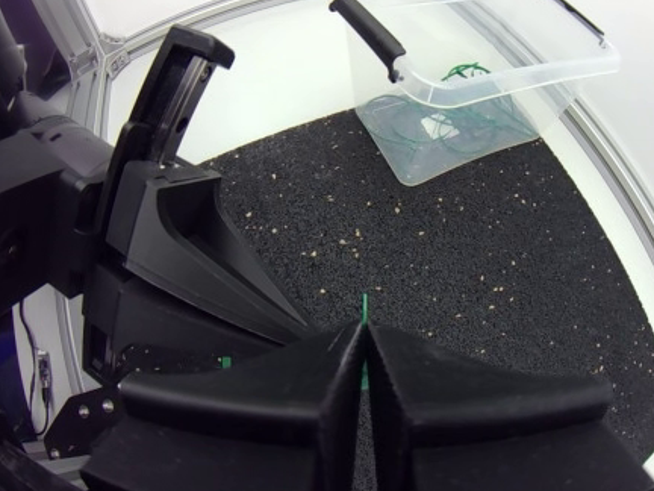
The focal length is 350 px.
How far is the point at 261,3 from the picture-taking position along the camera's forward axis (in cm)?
53.9

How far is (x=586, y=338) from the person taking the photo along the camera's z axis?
0.970 feet

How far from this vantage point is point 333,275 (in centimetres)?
34.2

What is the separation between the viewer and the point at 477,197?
1.200 feet

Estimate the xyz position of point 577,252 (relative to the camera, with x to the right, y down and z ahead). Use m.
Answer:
(0.298, 0.010, 0.333)

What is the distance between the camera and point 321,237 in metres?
0.357

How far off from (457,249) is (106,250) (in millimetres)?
322

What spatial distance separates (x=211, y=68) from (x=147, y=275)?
0.073m

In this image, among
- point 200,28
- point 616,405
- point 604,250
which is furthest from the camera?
point 200,28

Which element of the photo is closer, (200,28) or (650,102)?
(650,102)

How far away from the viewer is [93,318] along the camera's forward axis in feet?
0.374

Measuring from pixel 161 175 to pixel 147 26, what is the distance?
25.47 inches

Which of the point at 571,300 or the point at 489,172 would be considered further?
the point at 489,172

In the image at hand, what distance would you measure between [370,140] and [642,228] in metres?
0.417

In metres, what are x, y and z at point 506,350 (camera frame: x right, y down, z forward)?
(0.178, 0.109, 0.302)

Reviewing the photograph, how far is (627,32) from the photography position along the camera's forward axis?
259 mm

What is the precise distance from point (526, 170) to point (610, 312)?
8.37 inches

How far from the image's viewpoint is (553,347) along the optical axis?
29.7 cm

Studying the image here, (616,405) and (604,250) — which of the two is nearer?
(616,405)

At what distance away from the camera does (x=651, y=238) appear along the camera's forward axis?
0.327 m

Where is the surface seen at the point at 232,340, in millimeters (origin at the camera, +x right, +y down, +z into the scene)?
(-33, 32, 111)

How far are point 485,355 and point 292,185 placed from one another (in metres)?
0.273

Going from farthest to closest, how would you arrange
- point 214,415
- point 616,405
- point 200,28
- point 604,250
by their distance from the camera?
point 200,28 → point 604,250 → point 616,405 → point 214,415
